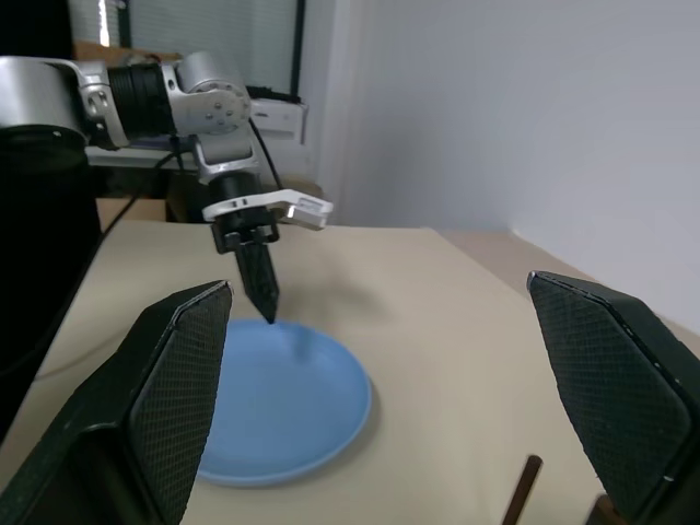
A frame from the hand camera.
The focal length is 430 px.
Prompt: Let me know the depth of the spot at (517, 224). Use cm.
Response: ~92.8cm

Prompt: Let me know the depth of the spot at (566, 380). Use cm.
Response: ~8.6cm

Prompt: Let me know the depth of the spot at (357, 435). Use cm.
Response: ~32.5cm

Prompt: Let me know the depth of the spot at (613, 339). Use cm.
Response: ~7.1cm

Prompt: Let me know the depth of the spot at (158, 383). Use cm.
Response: ~6.4cm

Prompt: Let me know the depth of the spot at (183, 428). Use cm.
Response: ~7.2cm

